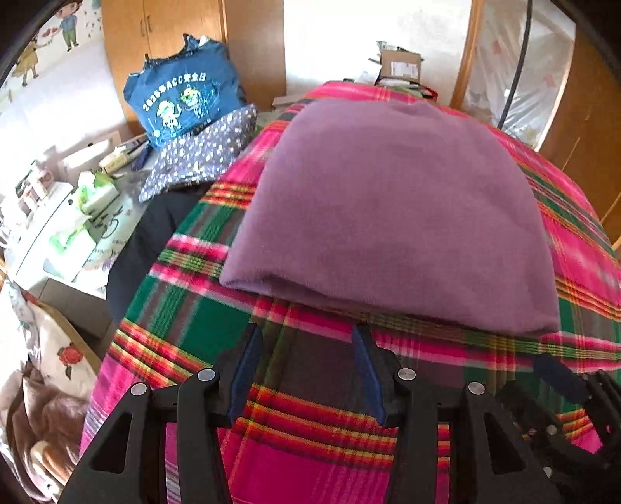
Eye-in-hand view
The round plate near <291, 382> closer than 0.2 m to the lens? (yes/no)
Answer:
no round plate visible
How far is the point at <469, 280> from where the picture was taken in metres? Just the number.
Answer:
0.114
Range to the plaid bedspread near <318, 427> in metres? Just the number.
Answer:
0.099
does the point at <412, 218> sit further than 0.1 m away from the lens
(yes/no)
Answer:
yes
